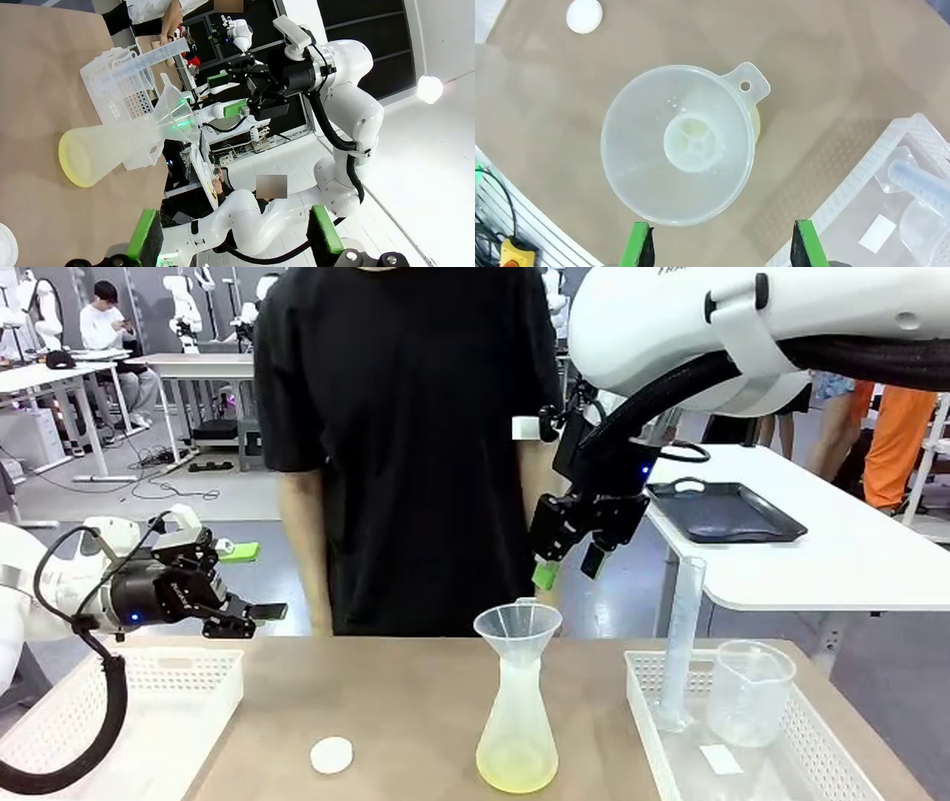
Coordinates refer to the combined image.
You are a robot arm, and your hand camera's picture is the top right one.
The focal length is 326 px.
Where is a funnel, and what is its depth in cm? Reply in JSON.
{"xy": [680, 145], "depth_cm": 25.1}
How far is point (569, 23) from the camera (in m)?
0.404
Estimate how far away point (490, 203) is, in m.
0.673
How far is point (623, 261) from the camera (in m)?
0.114
